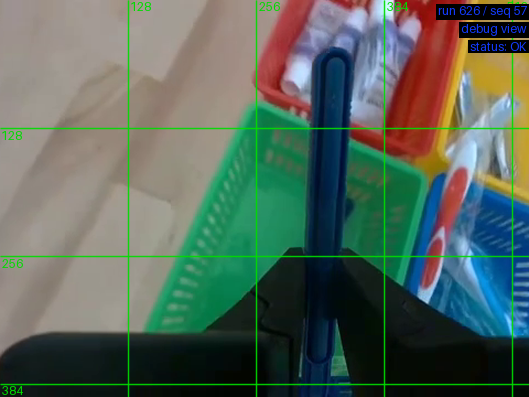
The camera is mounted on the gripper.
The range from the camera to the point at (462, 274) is 19.9 cm.
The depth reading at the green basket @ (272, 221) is 23.8 cm.
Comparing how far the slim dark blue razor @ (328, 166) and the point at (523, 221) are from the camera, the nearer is the slim dark blue razor @ (328, 166).
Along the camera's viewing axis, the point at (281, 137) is 21.5 cm out.
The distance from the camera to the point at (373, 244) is 22.1 cm.
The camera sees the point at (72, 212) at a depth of 22.9 cm.
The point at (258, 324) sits 6.1 cm from the camera.
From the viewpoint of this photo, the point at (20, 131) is 23.8 cm away.
